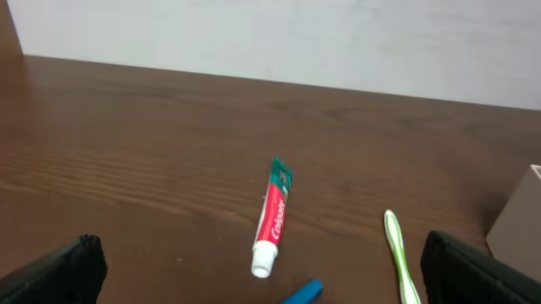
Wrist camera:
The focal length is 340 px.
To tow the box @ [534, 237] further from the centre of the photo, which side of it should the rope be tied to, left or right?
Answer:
Right.
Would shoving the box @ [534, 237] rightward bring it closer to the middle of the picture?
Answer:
No.
